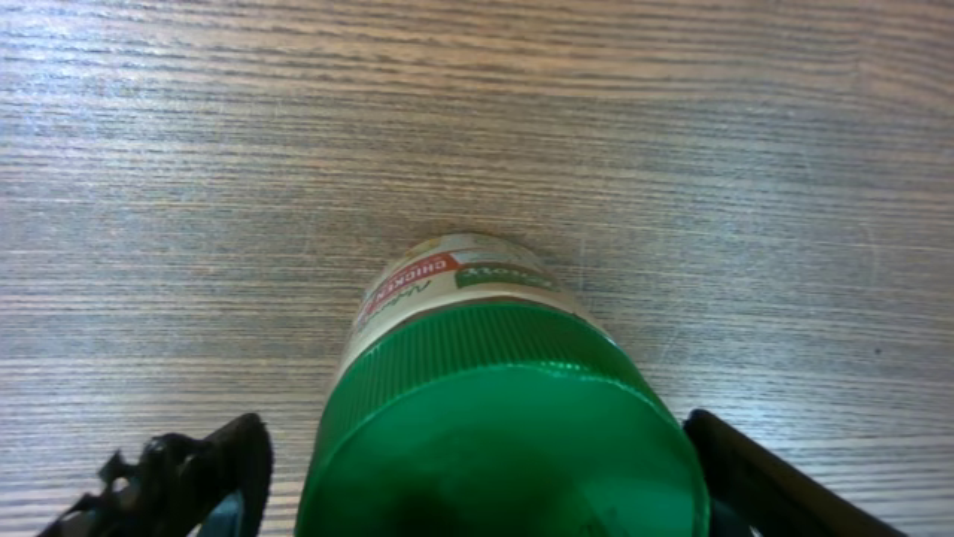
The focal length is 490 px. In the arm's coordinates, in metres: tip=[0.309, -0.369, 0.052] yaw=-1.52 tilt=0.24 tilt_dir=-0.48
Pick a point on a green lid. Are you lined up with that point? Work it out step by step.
Green lid: at (501, 433)
Where the gripper would land: (473, 440)
Gap right in the picture ≈ 0.002 m
Gap up in the picture ≈ 0.016 m
Picture right, in the arm's axes = (cos(yaw), sin(yaw)) = (cos(-1.52), sin(-1.52)) = (0.051, -0.999)
Picture up, in the arm's axes = (-sin(yaw), cos(yaw)) = (0.999, 0.051)
Move = gap right × picture right + gap up × picture up = 0.002 × (0.051, -0.999) + 0.016 × (0.999, 0.051) = (0.016, -0.001) m
New position = tip + move = (0.309, -0.369) + (0.016, -0.001) = (0.325, -0.370) m
Length of the move = √(0.016² + (-0.001)²) = 0.016 m
Lined up (within 0.02 m)? 0.016 < 0.02, so yes
